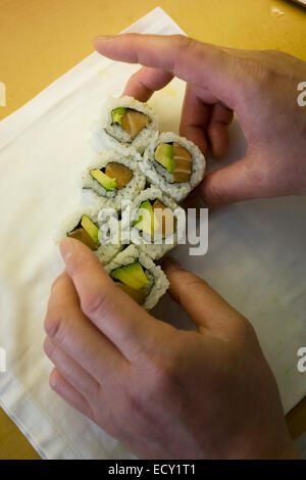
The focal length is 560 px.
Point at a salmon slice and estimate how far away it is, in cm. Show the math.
Pixel: (182, 163)
Edges: (177, 143), (183, 181)
Apparent span = √((183 - 177)² + (181 - 143)²) = 38 px
True span ≈ 2.3 cm
Distance from the camera = focal length · true span / apparent span = 560 · 2.3 / 38 = 33.9 cm
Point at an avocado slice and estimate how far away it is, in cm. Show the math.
Pixel: (131, 276)
Edges: (112, 271), (149, 282)
Apparent span = √((149 - 112)² + (282 - 271)²) = 39 px
True span ≈ 2.2 cm
Distance from the camera = focal length · true span / apparent span = 560 · 2.2 / 39 = 31.6 cm
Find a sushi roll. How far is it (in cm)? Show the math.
Pixel: (155, 223)
Edges: (154, 186), (156, 258)
Apparent span = √((156 - 154)² + (258 - 186)²) = 72 px
True span ≈ 4.3 cm
Distance from the camera = focal length · true span / apparent span = 560 · 4.3 / 72 = 33.4 cm
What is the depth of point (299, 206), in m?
0.37
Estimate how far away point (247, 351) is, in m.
0.28
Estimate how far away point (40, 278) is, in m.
0.34
